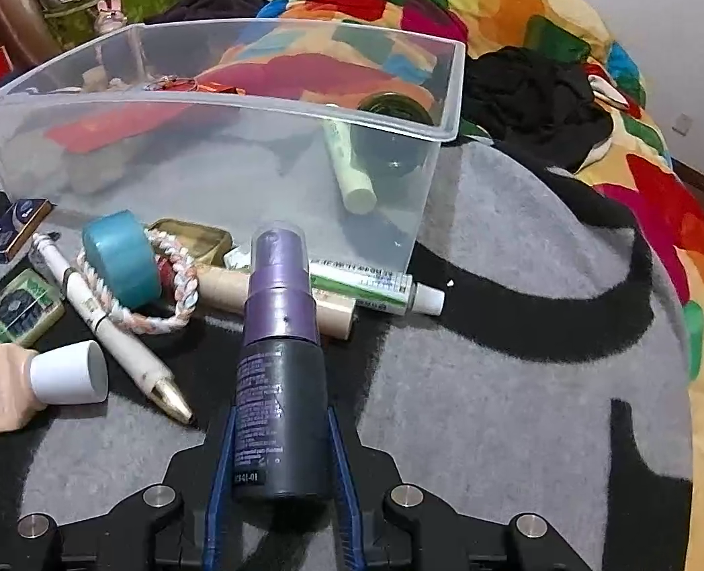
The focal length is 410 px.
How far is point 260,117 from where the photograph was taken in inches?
5.02

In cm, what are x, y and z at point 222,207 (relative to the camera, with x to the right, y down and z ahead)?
(-5.3, -3.3, 16.4)

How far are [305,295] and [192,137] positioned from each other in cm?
7.5

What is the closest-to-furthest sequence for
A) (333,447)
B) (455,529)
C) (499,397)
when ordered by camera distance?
(455,529), (333,447), (499,397)

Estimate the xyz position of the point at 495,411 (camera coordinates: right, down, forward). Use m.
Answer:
(0.052, 0.043, 0.136)

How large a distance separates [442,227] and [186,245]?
122mm

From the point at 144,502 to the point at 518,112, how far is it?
63.3 cm

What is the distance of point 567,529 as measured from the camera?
0.349 feet

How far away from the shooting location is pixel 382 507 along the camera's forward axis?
75 millimetres

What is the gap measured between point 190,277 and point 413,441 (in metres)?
0.09

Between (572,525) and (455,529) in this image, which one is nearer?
(455,529)

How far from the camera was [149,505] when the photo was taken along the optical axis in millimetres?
64

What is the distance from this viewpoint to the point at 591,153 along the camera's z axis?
0.49m

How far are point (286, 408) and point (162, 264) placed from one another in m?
0.08

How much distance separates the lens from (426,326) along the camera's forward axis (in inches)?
6.27

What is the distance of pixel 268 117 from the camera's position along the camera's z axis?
4.99 inches

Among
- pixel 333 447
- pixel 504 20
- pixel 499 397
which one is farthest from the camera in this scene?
pixel 504 20

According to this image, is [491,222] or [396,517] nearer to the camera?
[396,517]

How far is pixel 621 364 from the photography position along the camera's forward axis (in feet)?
0.51

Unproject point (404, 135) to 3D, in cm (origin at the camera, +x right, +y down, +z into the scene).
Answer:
(1.7, -4.5, 11.8)

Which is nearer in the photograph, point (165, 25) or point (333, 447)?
point (333, 447)

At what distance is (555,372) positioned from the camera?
15.0 centimetres

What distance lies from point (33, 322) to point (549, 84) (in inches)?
28.69
